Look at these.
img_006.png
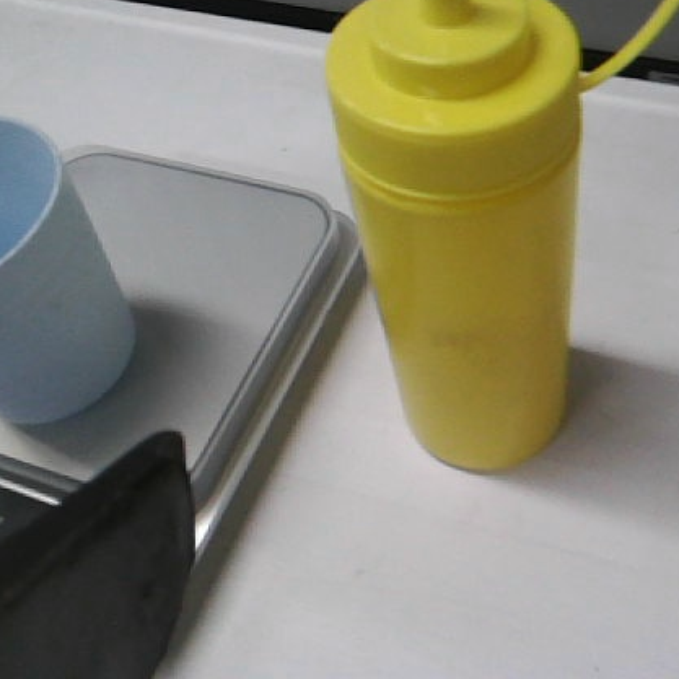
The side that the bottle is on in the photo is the right.
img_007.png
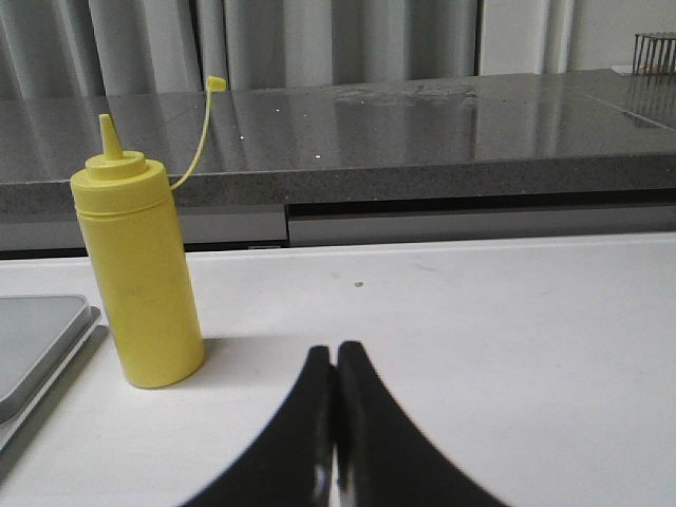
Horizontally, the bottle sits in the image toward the left.
